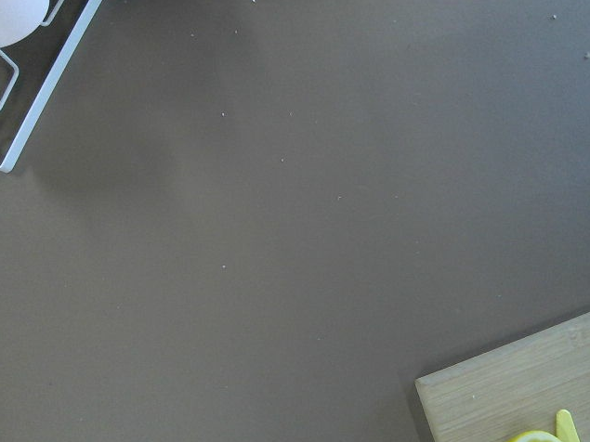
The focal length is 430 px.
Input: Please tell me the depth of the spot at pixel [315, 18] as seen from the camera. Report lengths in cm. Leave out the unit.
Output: 39.6
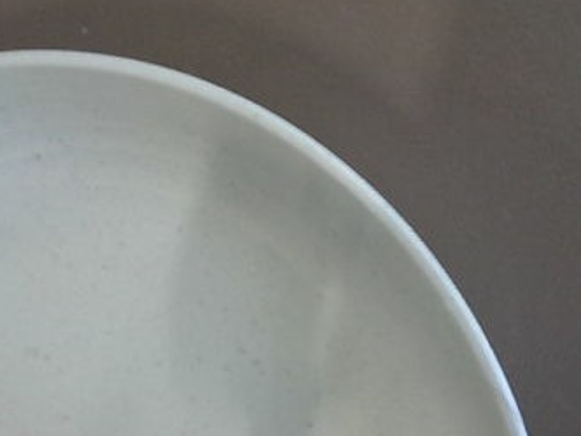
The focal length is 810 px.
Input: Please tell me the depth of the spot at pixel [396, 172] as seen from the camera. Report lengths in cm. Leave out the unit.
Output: 17.1
